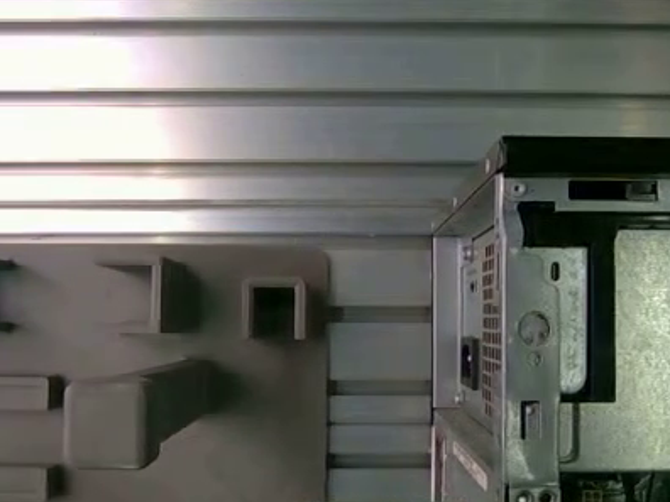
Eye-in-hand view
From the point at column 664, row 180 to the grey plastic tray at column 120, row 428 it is 18.8 centimetres.
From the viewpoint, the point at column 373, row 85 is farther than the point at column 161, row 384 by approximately 12.2 centimetres.
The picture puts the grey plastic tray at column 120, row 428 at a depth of 21.8 centimetres.
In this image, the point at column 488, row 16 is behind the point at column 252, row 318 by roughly 6.0 centimetres.
